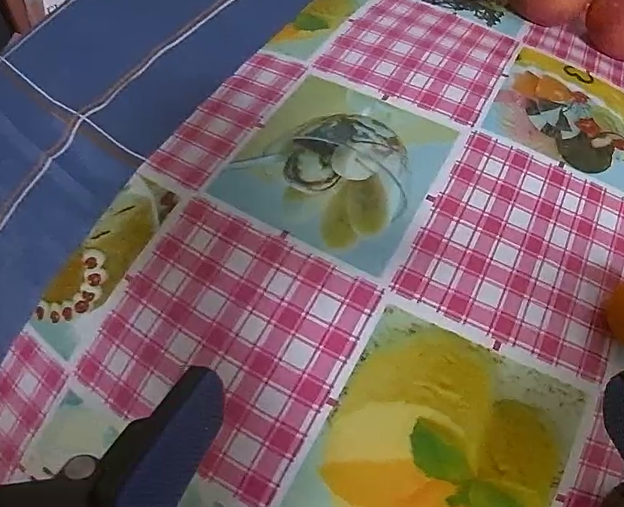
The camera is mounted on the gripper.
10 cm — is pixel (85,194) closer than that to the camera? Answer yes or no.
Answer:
no
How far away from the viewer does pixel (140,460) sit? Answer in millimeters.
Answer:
about 76 mm
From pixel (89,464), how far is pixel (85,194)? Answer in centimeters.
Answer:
about 23.2 cm
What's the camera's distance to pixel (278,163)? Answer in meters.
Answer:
about 0.266 m
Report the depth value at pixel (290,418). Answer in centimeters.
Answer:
about 19.8 cm
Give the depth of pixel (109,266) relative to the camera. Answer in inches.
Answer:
about 9.5 in
